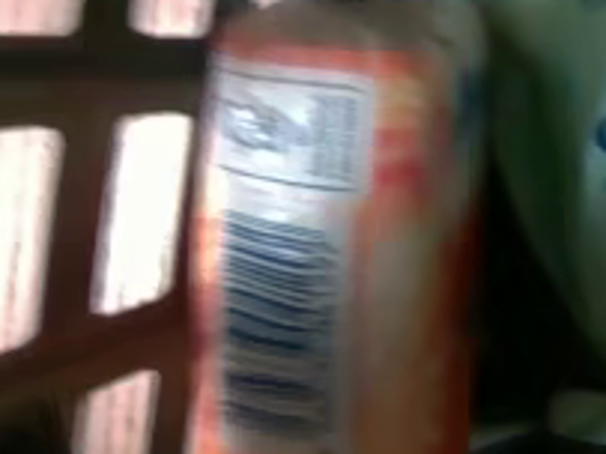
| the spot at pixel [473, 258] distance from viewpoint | 0.13 metres |
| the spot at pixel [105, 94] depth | 0.12 metres |
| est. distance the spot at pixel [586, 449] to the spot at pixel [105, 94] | 0.08 metres |
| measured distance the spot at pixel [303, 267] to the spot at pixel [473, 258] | 0.03 metres |
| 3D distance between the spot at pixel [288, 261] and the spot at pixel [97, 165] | 0.03 metres |
